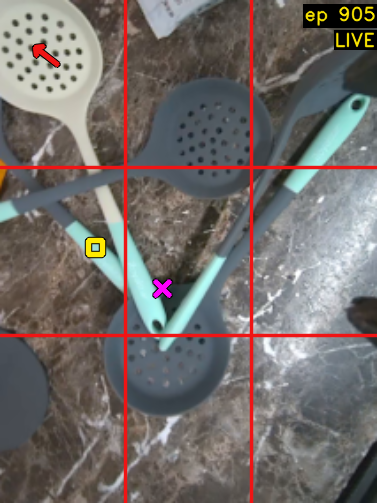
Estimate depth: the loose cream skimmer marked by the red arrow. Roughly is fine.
246 millimeters

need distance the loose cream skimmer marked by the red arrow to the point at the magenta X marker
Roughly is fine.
248 millimeters

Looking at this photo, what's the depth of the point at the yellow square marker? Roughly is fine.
292 millimeters

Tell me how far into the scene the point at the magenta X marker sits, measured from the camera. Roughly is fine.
297 millimeters

